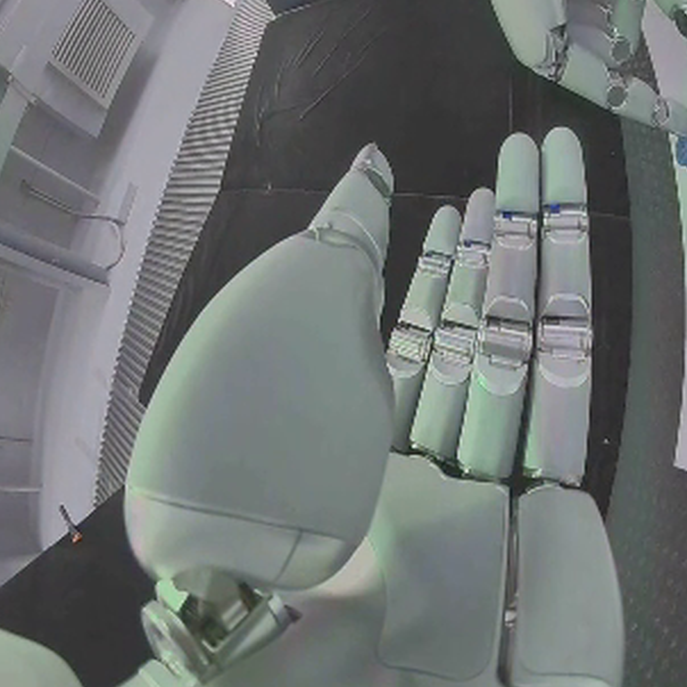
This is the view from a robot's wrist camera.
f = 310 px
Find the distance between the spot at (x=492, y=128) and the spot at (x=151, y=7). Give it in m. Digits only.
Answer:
2.52
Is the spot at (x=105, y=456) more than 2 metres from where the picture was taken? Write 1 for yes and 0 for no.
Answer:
0
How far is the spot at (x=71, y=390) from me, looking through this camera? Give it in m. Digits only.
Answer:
1.58
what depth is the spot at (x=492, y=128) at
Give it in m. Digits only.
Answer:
0.63
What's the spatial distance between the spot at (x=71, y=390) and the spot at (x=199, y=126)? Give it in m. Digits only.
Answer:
1.57
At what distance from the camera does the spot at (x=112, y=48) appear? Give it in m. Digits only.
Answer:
1.32
